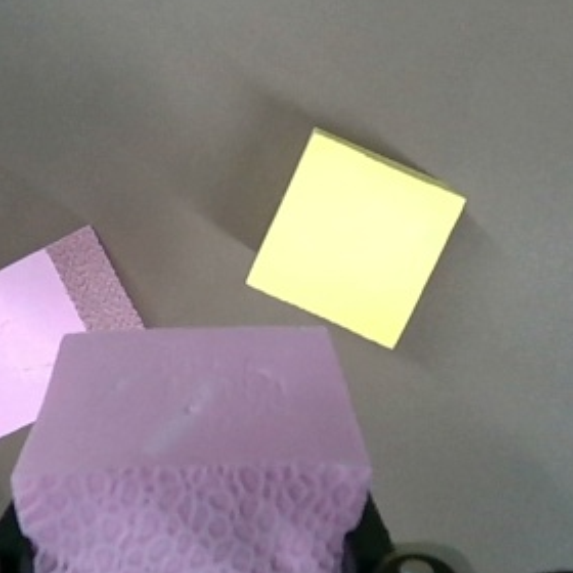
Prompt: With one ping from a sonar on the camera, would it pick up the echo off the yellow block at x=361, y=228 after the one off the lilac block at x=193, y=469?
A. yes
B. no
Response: A.

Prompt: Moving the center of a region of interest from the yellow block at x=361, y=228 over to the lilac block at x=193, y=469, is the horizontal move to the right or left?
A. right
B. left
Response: B.

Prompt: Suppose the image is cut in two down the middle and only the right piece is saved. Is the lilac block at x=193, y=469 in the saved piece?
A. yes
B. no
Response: B.

